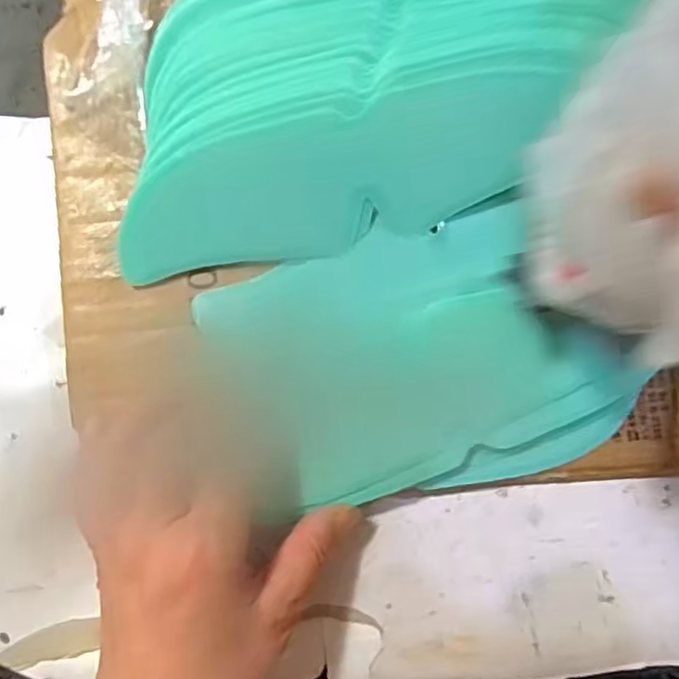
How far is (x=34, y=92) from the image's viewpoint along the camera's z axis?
334 millimetres

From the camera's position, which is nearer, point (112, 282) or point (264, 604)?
point (264, 604)

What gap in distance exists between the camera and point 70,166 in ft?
1.044

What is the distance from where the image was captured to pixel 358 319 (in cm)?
31.3

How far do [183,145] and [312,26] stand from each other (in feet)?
0.264

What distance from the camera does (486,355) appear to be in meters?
0.308

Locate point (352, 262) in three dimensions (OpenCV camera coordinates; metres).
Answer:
(0.005, -0.036, 0.315)

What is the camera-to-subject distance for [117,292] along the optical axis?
1.026 feet

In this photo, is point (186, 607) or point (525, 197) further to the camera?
point (525, 197)

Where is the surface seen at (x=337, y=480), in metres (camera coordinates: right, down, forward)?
(-0.001, 0.066, 0.299)

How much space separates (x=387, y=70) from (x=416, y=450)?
0.171m

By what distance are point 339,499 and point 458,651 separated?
3.62 inches

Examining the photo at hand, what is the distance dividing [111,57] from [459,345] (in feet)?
0.689

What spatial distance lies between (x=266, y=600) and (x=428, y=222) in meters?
0.182

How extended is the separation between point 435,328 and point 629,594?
154 mm

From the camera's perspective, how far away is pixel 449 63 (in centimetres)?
29.1

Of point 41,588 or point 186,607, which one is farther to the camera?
point 41,588

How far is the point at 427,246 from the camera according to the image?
309 millimetres

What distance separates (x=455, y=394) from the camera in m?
0.309

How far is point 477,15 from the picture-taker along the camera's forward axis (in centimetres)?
29.6

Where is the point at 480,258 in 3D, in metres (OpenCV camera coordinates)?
(0.064, -0.036, 0.305)
